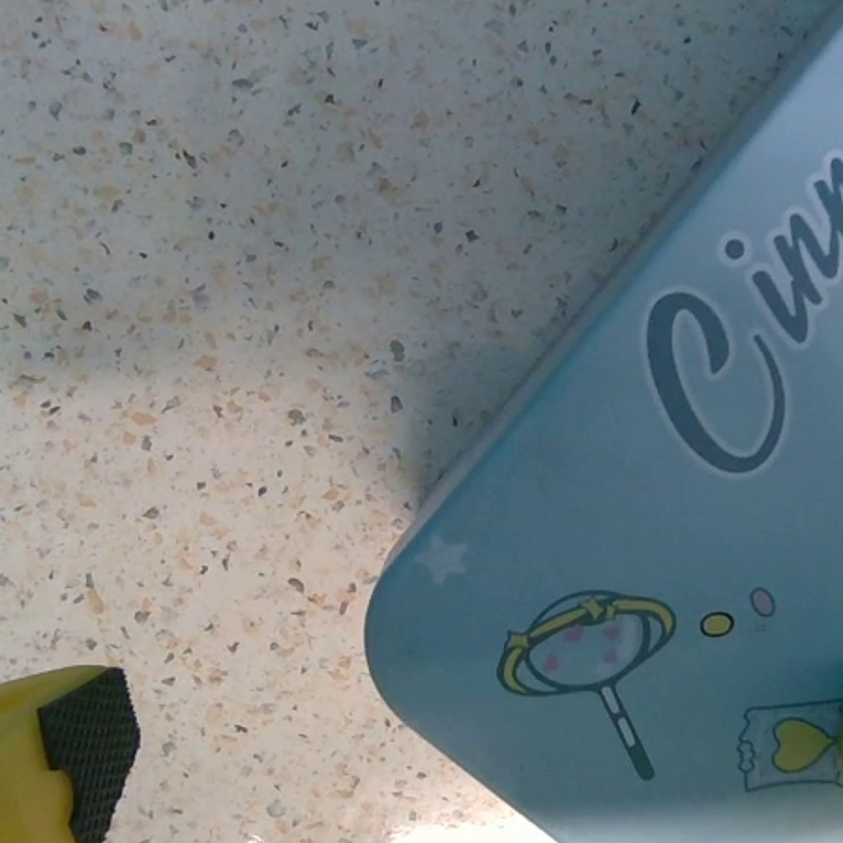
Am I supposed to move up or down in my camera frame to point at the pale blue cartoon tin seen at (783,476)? Shift up.
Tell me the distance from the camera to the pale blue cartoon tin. 10.7 centimeters, roughly.
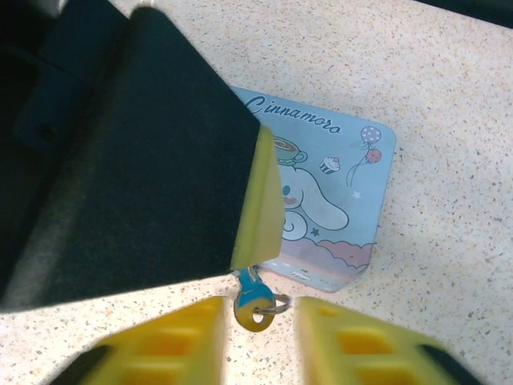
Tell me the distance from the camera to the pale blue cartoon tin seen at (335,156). 23.8 centimeters, roughly.
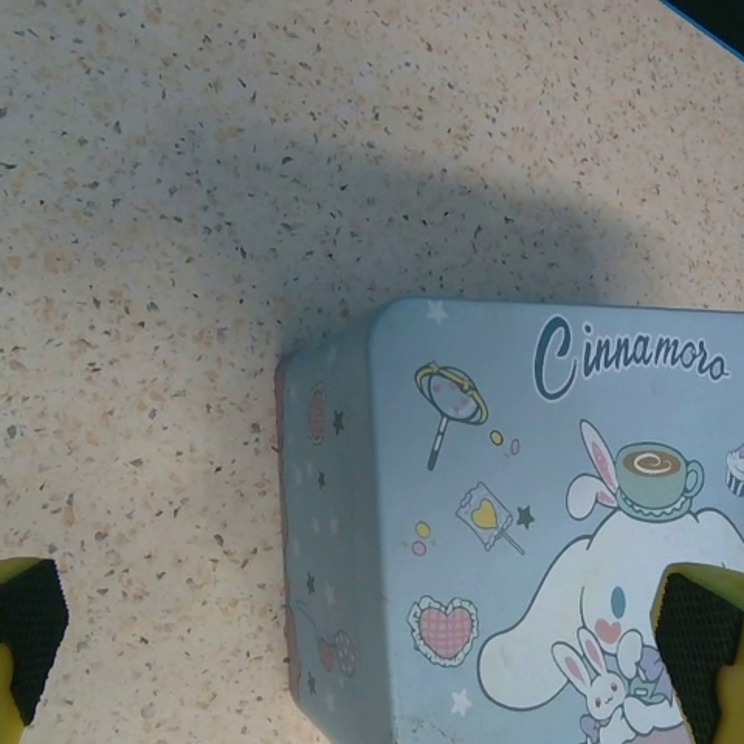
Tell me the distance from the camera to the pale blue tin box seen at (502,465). 15.2 centimeters, roughly.
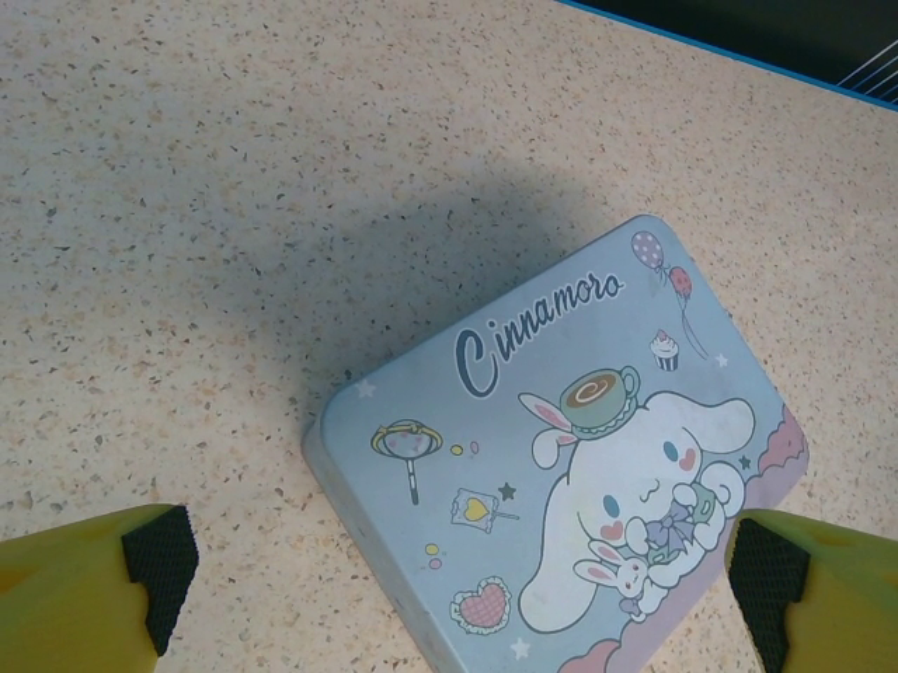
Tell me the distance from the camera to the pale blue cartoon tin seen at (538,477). 18.2 centimeters, roughly.
